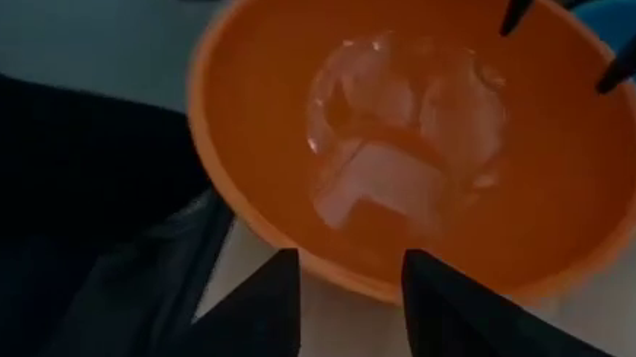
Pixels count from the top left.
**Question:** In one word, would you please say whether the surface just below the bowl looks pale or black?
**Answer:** Pale

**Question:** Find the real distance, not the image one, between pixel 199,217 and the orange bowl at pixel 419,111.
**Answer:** approx 15.4 cm

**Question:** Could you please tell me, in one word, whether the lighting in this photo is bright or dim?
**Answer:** Dim

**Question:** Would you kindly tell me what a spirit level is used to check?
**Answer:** Whether a surface is level or plumb

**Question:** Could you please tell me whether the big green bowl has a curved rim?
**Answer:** The big bowl has a curved rim, but it is orange rather than green.

